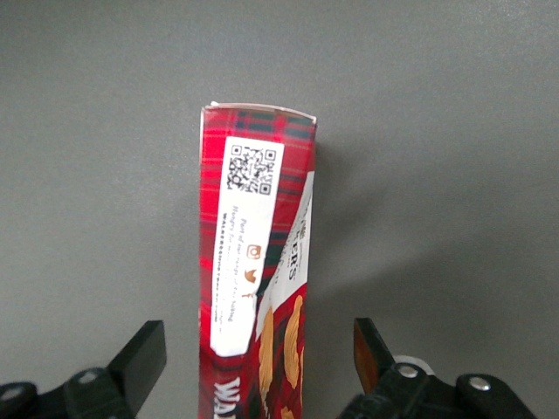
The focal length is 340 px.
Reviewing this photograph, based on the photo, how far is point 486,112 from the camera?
0.659 ft

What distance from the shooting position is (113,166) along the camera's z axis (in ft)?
0.73

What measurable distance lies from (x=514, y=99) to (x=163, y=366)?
0.24m

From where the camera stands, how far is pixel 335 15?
201 millimetres

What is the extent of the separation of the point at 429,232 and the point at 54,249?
9.89 inches

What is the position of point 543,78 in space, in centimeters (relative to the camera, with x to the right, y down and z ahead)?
(15.2, -7.9, 19.6)

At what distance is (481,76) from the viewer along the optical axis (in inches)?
7.83

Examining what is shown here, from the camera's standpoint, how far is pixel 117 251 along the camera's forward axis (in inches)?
9.04

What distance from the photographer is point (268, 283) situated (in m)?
0.12

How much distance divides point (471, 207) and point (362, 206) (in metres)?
0.07

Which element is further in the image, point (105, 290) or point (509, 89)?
point (105, 290)

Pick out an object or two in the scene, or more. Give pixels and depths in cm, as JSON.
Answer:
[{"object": "red cookie box", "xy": [253, 243], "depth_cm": 11.2}]

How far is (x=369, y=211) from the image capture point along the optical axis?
213mm

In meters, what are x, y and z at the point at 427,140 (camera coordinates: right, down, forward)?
(0.089, -0.045, 0.206)

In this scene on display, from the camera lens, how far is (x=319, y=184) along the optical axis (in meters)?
0.21

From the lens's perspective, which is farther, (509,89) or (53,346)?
(53,346)

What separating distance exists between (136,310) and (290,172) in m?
0.18
